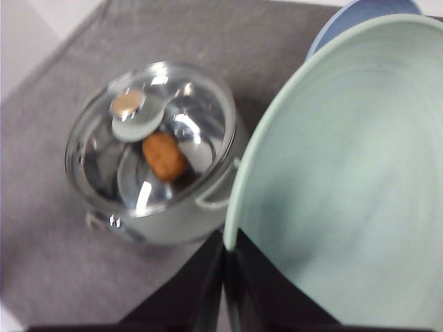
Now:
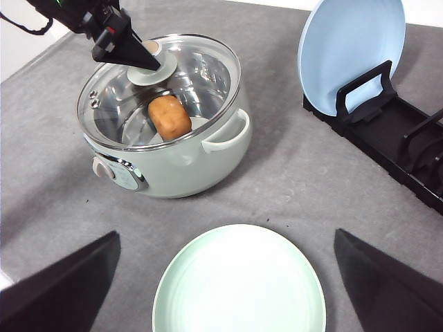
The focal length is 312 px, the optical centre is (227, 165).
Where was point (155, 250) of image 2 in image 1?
hidden
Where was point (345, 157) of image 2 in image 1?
hidden
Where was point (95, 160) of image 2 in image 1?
[89, 216]
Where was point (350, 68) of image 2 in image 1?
hidden
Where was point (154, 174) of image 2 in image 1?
[148, 231]
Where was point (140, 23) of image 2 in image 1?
[135, 28]
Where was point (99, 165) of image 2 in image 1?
[93, 222]
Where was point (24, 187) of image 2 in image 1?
[28, 224]
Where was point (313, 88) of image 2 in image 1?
hidden
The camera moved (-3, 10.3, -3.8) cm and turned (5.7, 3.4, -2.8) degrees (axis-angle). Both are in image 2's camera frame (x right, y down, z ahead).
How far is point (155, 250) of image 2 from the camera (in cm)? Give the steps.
In image 1: hidden, so can't triangulate
Estimated depth: about 45.0 cm
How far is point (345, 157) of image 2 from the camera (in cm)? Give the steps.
In image 1: hidden, so can't triangulate
Estimated depth: about 48.7 cm
